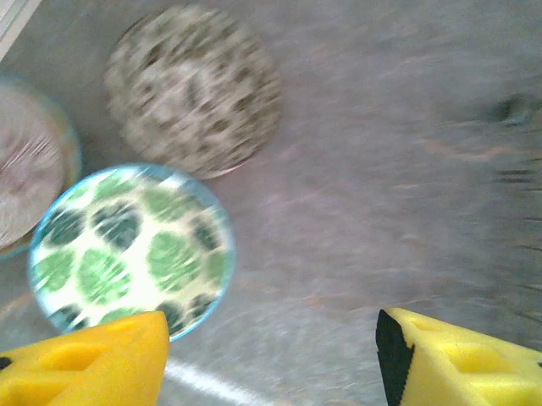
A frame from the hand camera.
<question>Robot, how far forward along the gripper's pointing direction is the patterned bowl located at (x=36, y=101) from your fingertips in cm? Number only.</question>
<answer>17.7</answer>
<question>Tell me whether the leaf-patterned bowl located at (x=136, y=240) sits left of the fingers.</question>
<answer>Yes.</answer>
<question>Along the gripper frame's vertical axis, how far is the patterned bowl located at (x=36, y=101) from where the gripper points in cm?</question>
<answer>3.4 up</answer>
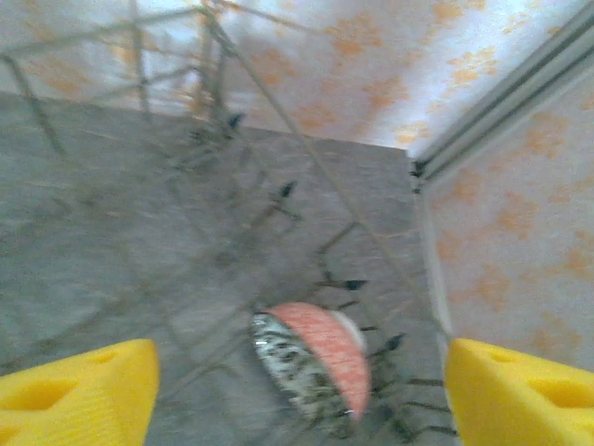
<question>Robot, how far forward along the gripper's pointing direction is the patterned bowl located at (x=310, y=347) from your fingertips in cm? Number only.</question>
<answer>11.6</answer>
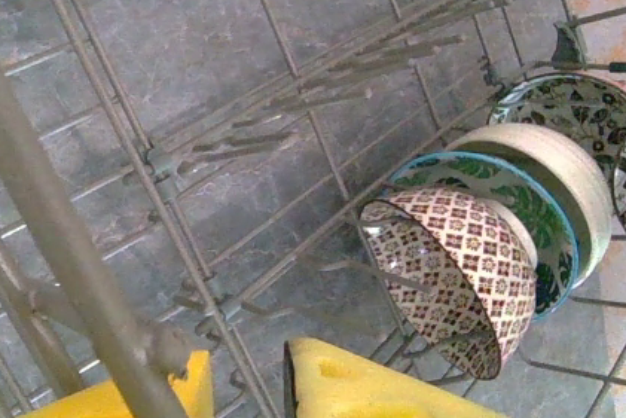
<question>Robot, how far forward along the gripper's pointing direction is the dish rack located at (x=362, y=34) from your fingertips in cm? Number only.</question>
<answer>36.4</answer>
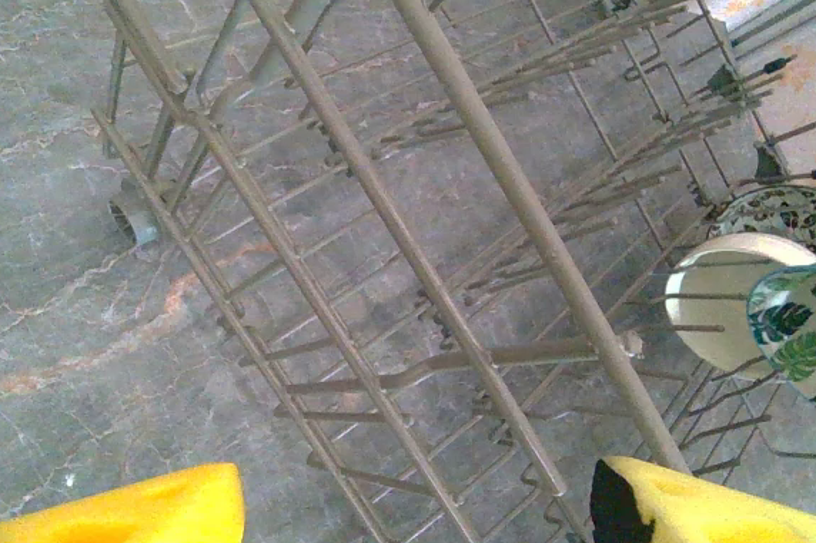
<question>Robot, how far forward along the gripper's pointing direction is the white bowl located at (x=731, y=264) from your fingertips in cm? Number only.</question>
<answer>30.0</answer>
